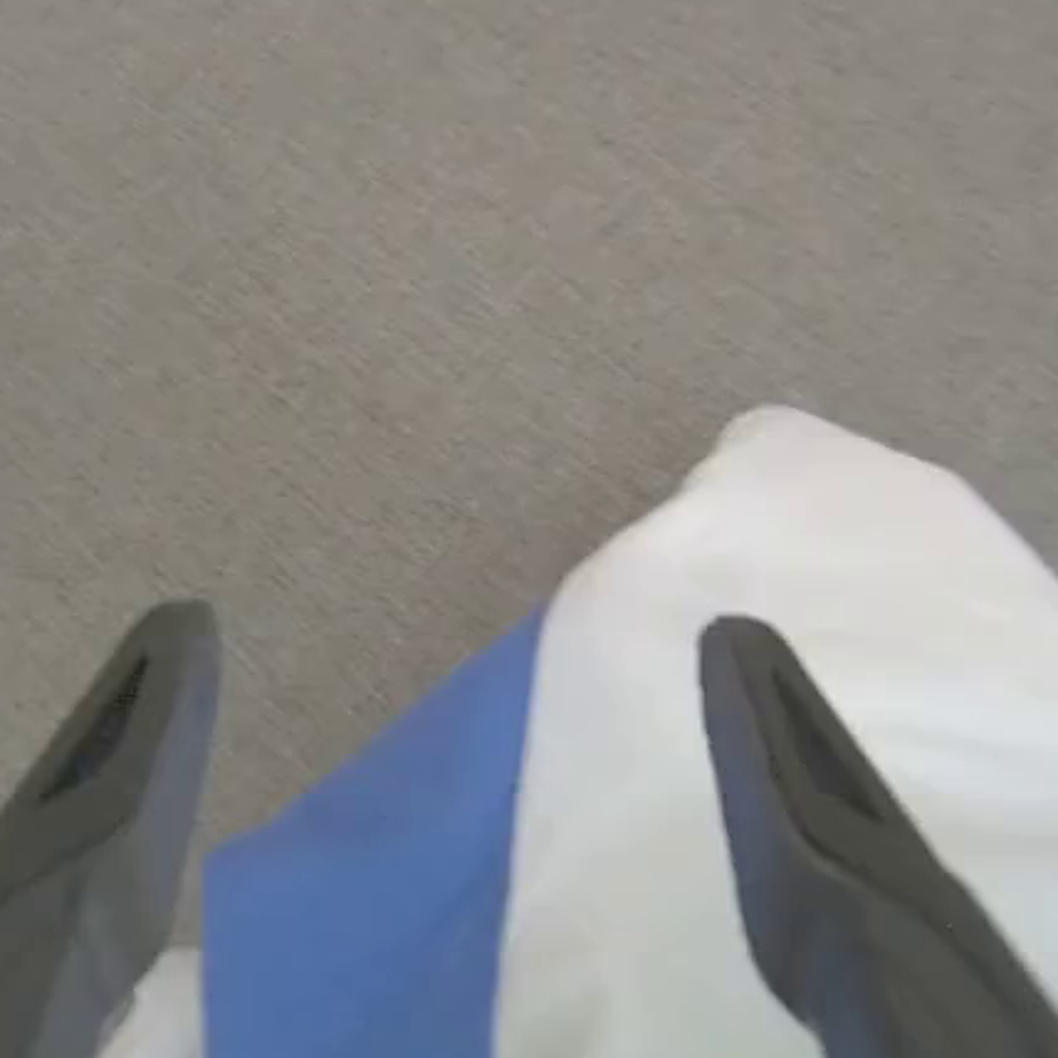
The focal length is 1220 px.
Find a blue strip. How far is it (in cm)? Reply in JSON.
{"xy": [362, 891], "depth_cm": 16.8}
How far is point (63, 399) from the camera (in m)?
0.26
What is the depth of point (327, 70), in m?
0.28
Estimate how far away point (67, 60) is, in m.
0.30
